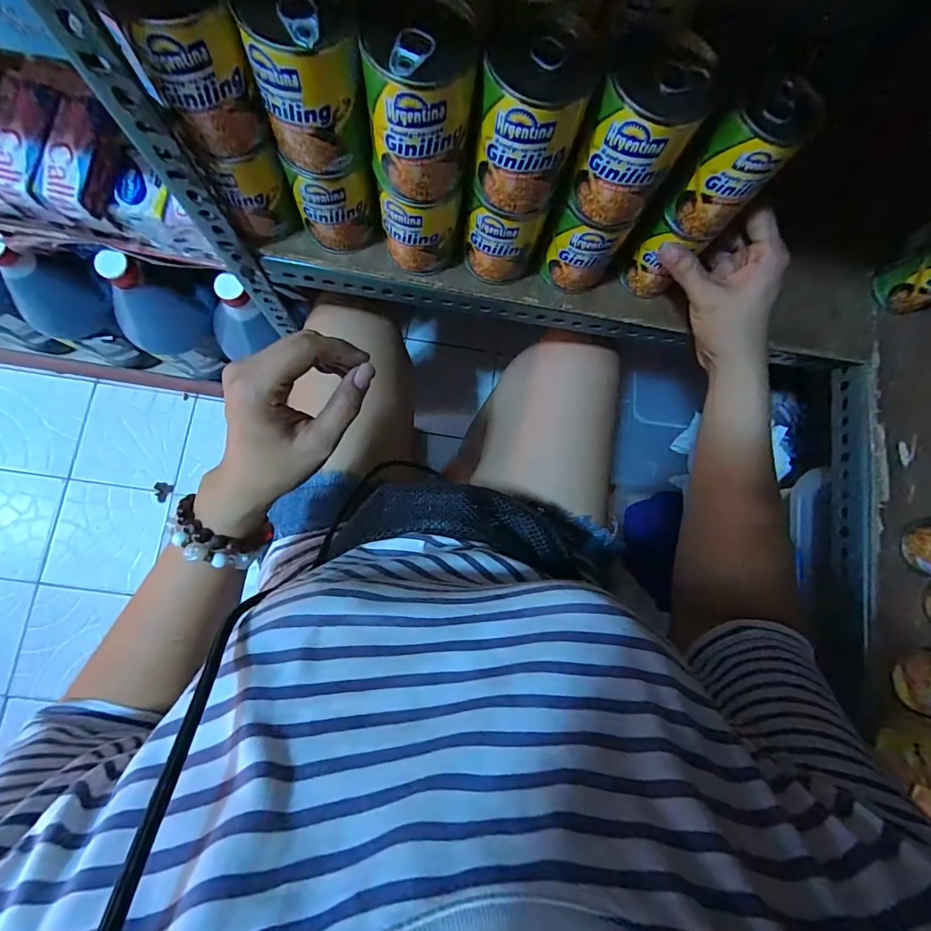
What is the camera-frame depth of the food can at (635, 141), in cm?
29.1
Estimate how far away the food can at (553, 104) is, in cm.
28.7
